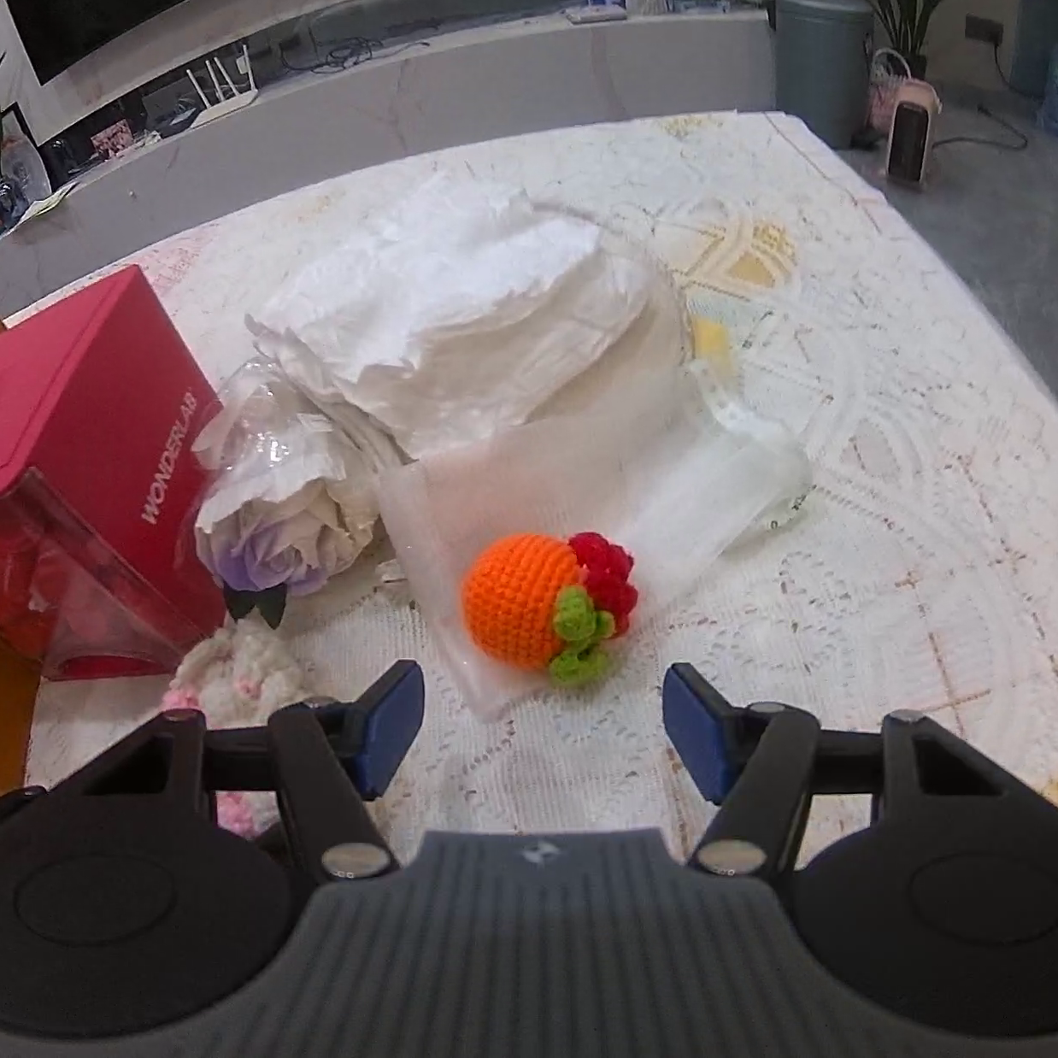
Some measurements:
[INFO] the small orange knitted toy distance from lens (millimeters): 179
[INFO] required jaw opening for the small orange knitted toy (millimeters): 52
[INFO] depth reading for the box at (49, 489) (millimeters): 145
